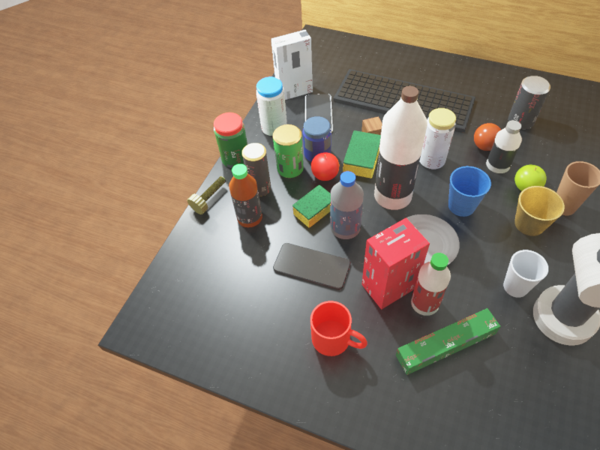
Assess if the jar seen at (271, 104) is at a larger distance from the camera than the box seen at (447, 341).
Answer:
yep
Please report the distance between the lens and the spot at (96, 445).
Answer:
1610mm
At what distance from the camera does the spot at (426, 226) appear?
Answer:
1148mm
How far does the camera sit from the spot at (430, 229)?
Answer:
1146mm
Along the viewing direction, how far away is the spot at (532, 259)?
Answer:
1016mm
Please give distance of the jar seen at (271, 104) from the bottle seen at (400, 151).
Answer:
376mm
